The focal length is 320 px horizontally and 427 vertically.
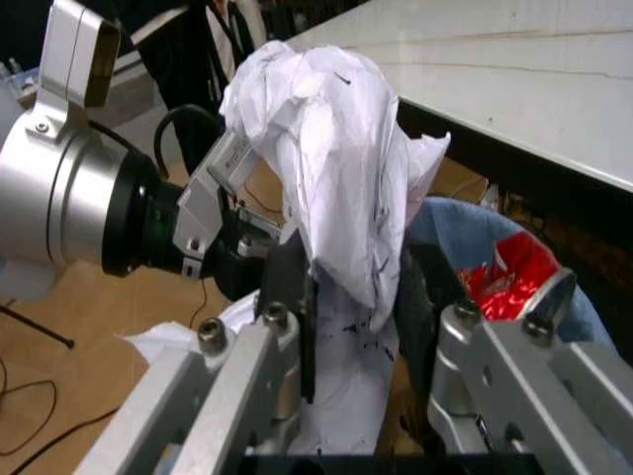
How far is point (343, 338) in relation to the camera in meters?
0.125

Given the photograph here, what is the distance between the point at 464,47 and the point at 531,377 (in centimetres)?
43.6

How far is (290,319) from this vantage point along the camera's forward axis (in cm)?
9.0

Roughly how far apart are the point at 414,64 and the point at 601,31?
19.2 cm

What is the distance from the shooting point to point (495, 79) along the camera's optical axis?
13.18 inches

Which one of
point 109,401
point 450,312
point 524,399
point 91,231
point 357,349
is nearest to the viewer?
point 524,399

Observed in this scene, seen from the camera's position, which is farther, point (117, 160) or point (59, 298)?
point (59, 298)

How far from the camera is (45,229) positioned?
0.193 meters

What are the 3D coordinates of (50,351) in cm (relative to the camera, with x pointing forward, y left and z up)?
(147.0, 122.0, -40.6)

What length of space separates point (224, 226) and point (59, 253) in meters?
0.103

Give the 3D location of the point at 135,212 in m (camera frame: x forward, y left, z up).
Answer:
(0.208, 0.117, 0.011)

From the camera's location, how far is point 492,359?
75 mm

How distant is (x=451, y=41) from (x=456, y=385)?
1.512ft

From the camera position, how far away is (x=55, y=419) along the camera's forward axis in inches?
47.19

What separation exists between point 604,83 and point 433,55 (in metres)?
0.203

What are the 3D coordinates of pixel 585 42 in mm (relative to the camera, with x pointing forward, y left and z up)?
(331, -282, 150)

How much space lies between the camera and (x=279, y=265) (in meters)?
0.108

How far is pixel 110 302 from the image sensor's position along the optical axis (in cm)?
160.6

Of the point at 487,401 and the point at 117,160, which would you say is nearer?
the point at 487,401

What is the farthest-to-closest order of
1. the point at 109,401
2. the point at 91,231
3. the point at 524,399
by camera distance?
the point at 109,401, the point at 91,231, the point at 524,399

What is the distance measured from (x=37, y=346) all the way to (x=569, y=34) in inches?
81.93

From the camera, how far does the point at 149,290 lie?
1.591 meters

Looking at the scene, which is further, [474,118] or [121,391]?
[121,391]
